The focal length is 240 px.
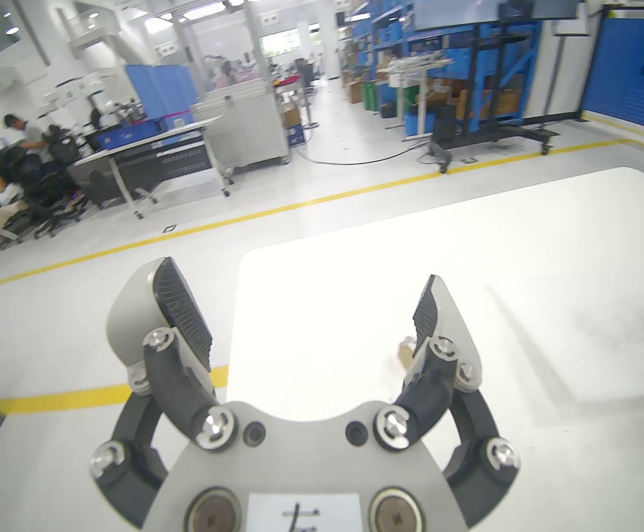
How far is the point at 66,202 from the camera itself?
2.978m

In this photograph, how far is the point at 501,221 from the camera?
18.87 inches

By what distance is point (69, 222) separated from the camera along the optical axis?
2.887 metres

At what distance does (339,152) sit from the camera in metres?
3.004

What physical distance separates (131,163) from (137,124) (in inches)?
17.84

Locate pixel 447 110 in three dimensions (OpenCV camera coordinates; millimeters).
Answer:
(1099, -1359, 2093)

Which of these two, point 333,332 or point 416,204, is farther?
point 416,204

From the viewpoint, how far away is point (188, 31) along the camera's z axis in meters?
2.272

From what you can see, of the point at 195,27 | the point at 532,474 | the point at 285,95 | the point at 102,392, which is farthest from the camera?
the point at 285,95

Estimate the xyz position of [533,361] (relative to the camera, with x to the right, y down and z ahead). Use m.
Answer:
(0.254, 0.115, 0.285)

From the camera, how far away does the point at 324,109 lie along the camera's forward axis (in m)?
5.130

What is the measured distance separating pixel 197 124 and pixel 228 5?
4.206ft

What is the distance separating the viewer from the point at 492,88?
6.965 feet

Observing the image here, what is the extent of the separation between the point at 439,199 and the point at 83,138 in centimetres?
415.4

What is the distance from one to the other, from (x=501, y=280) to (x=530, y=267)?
0.059 metres

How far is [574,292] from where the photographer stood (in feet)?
1.110

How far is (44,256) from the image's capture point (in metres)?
2.292

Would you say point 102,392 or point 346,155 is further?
point 346,155

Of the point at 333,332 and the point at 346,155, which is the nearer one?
the point at 333,332

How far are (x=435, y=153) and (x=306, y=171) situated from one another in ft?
4.248

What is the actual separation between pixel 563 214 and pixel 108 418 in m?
1.714

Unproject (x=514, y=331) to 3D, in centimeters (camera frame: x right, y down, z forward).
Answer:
(25.2, 8.6, 31.5)

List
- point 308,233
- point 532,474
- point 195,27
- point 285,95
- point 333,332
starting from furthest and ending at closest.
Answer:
point 285,95
point 195,27
point 308,233
point 333,332
point 532,474
